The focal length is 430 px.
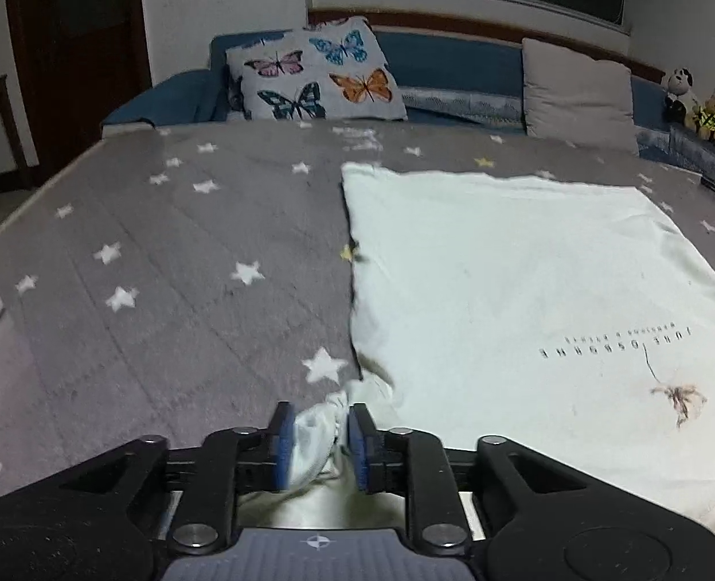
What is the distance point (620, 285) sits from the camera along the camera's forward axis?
302 millimetres

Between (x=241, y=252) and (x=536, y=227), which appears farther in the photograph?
(x=536, y=227)

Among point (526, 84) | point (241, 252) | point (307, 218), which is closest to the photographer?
point (241, 252)

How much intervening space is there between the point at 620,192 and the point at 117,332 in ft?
1.750

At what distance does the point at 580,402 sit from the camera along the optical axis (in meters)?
0.215

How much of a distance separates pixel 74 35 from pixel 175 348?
8.175ft

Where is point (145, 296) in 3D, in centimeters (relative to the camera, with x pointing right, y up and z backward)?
(-14.6, -0.3, -27.1)

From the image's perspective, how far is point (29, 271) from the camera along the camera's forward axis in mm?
292

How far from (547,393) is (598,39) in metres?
2.935

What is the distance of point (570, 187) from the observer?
1.432ft

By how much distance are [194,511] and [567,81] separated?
204.0cm

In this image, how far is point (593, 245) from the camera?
13.62 inches

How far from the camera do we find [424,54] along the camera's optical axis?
5.426 feet

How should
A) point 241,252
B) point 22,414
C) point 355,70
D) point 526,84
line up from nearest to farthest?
point 22,414
point 241,252
point 355,70
point 526,84

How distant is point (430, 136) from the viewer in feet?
1.768

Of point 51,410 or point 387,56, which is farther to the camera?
point 387,56

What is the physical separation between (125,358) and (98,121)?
2393 millimetres

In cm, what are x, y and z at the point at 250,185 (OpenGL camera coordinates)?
(-10.4, 10.4, -40.5)

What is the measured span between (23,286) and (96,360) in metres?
0.138

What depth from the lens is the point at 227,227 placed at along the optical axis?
340mm

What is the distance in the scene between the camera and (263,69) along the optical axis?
4.729 ft

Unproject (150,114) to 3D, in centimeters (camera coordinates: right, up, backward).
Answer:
(-65.7, 58.2, -118.5)

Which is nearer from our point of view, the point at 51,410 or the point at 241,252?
the point at 51,410
